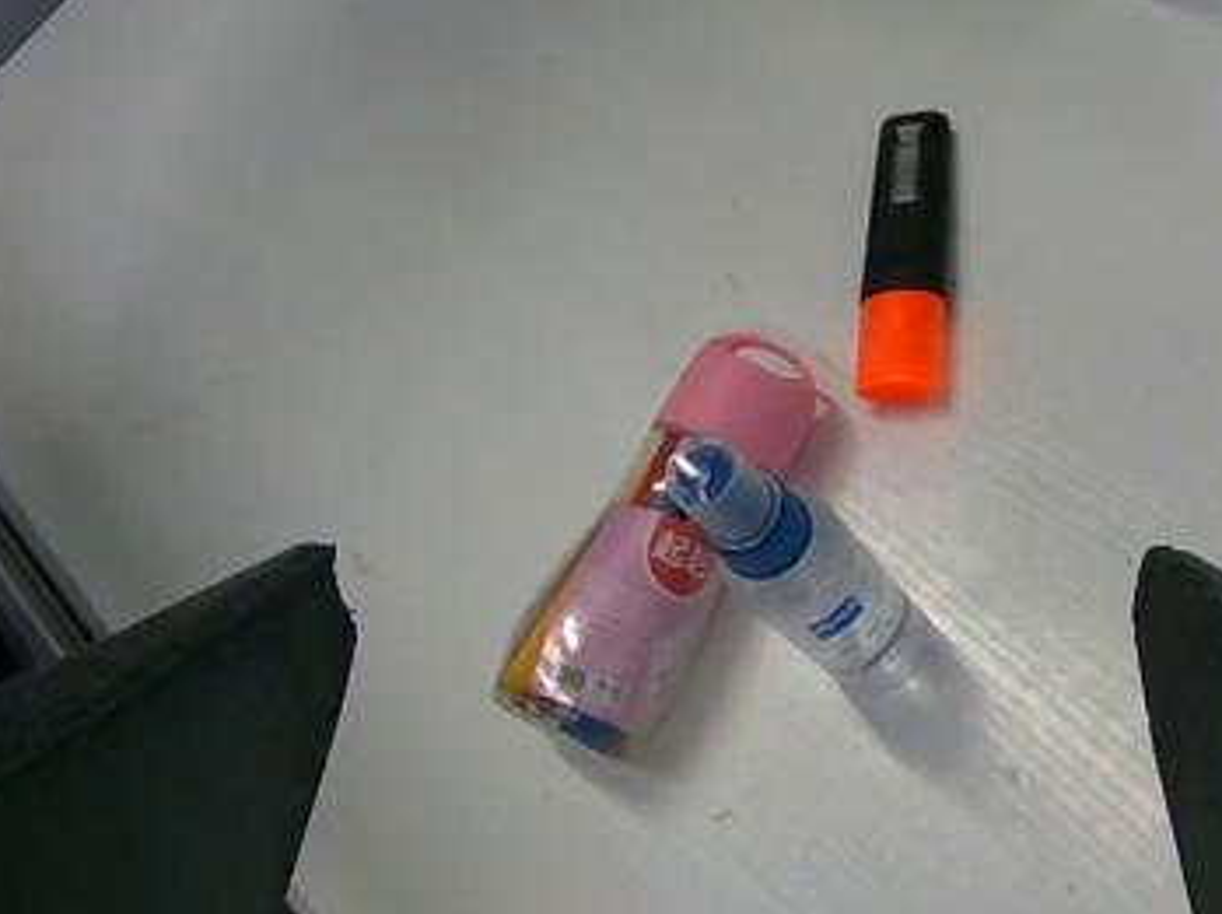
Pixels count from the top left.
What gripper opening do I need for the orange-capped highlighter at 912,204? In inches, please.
approximately 1.0 inches
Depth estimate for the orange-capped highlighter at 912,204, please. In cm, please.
approximately 44.0 centimetres
